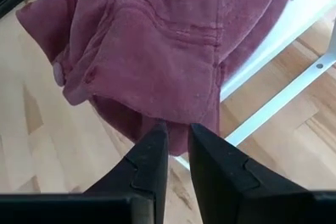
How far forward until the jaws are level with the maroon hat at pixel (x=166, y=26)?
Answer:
About 56 millimeters along the axis.
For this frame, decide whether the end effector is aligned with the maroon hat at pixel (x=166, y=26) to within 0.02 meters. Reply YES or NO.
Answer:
NO
